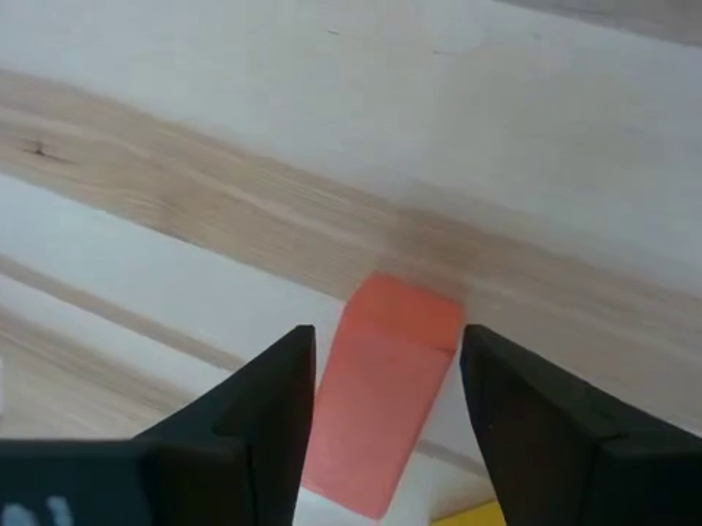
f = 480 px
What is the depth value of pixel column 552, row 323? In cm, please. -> 13.9
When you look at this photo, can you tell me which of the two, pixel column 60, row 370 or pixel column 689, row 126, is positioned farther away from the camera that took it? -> pixel column 60, row 370
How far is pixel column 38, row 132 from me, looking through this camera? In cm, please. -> 15.3
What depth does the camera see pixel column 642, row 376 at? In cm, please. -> 13.8
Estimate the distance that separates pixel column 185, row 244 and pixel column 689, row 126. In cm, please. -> 14.5
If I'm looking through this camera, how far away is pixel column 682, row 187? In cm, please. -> 11.8
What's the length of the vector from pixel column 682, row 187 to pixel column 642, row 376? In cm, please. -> 5.6
